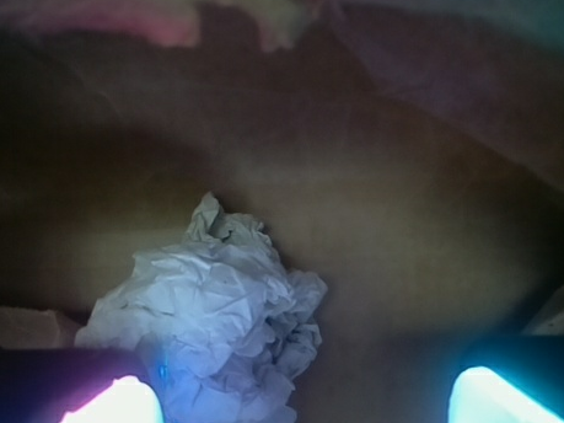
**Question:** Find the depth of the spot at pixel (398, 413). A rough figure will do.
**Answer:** Estimated at 11 cm.

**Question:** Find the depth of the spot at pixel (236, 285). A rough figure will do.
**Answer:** Estimated at 9 cm.

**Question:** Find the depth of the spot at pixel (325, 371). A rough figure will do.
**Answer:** Estimated at 11 cm.

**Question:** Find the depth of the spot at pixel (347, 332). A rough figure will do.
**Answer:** Estimated at 11 cm.

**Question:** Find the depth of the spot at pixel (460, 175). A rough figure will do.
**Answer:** Estimated at 12 cm.

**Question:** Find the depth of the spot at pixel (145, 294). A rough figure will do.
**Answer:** Estimated at 9 cm.

